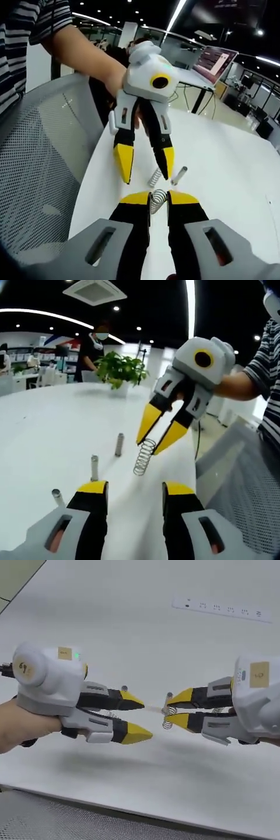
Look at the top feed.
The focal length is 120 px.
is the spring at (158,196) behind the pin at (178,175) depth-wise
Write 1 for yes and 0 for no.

0

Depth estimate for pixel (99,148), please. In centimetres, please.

29.7 centimetres.

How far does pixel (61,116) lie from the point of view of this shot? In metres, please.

0.217 metres.

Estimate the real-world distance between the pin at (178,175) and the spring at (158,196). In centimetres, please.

13.2 centimetres.

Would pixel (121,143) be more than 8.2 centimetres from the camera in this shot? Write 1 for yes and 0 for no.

1

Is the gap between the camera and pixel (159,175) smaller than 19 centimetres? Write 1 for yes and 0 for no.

0

